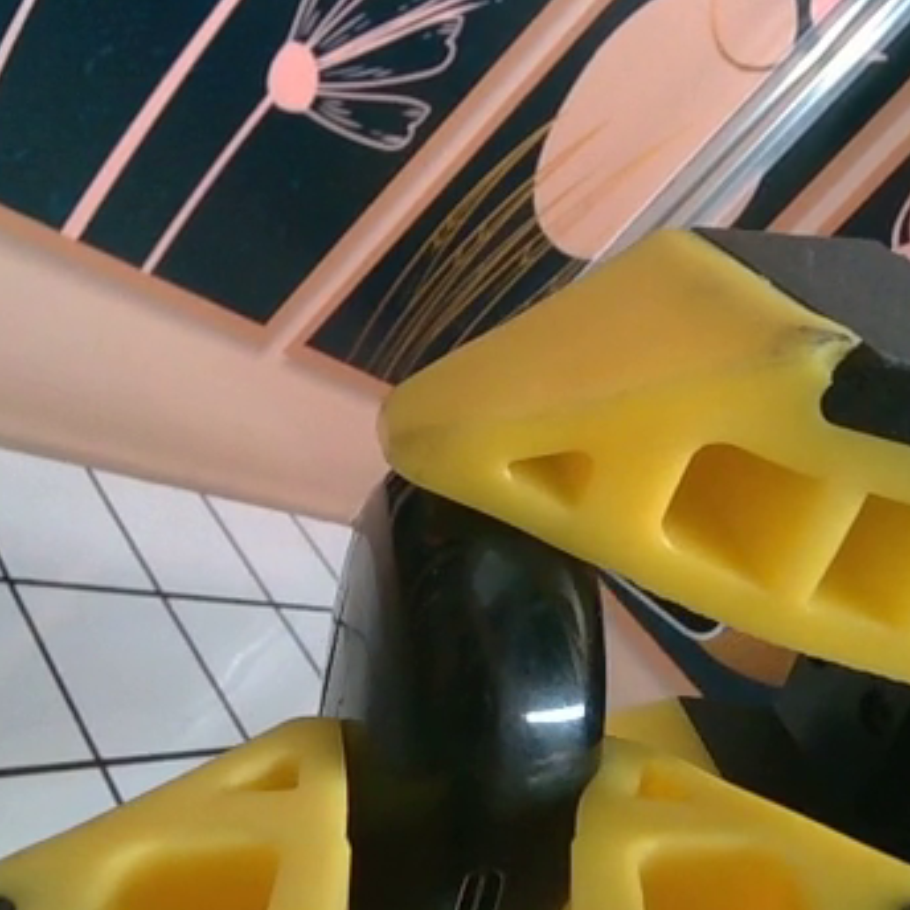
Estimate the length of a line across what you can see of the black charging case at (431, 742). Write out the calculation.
Physical size ≈ 2.0 cm
Edge pixels: (343, 728), (593, 770)
Size in pixels = sqrt((593 - 343)^2 + (770 - 728)^2) = 254 px
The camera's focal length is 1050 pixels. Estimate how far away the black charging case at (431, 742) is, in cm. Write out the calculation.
Depth = focal length * physical size / size in pixels = 1050 * 2.0 / 254 = 8.3 cm
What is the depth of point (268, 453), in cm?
76.8
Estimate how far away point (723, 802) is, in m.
0.07
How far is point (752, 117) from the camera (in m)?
0.83
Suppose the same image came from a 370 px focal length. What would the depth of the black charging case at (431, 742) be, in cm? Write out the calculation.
Depth = focal length * physical size / size in pixels = 370 * 2.0 / 254 = 2.9 cm
